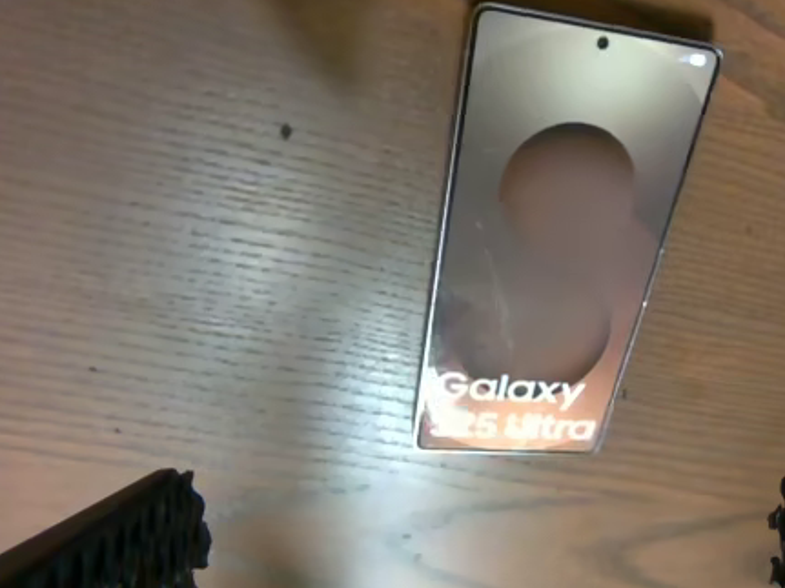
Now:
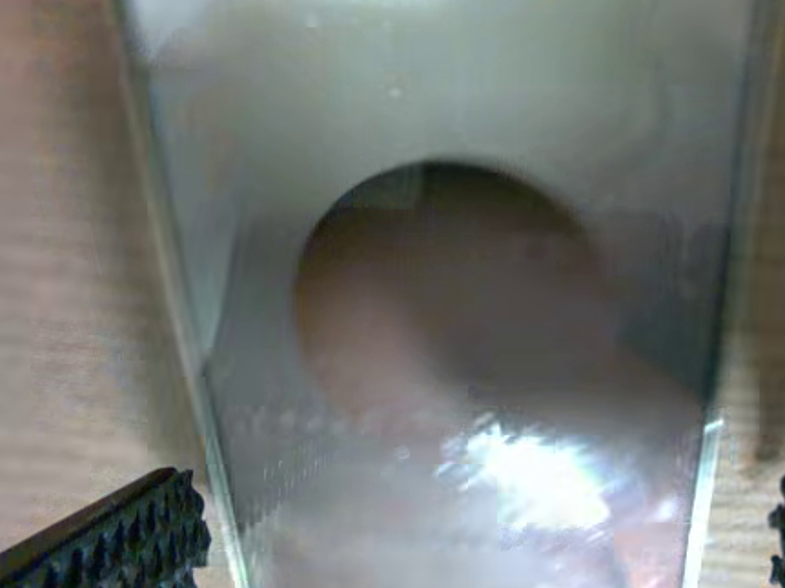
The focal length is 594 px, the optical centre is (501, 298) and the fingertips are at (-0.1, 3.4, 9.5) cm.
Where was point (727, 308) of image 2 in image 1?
[677, 203]
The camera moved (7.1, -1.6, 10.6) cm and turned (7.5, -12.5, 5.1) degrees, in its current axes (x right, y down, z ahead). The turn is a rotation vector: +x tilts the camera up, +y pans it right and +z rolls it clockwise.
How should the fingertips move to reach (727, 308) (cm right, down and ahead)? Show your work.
In image 1: (677, 203)
Lens distortion: small
With the camera's turn undone = (677, 203) rotated by (-7.5, 12.5, -5.1) degrees = (820, 254)
Parallax in x = 820 - 727 = 93 px
Pixels from centre = 820 - 501 = 319 px
Depth = (focal length × move right - pixels from centre × move ahead) / parallax = (594 × 7.1 - 319 × 10.6) / 93 = (4217.4 - 3381.4) / 93 = 836 / 93 = 9.0 cm
Right of the camera = (x - centre x) × depth / focal length = (727 - 501) × 9.0 / 594 = 3.4 cm
Down from the camera = (y - centre y) × depth / focal length = (308 - 298) × 9.0 / 594 = 0.2 cm
Offset = (right, down, depth) - fingertips = (3.4, 0.2, 9.0) - (-0.1, 3.4, 9.5) = (3.5, -3.2, -0.5) cm
Is that point where the fingertips would close? no
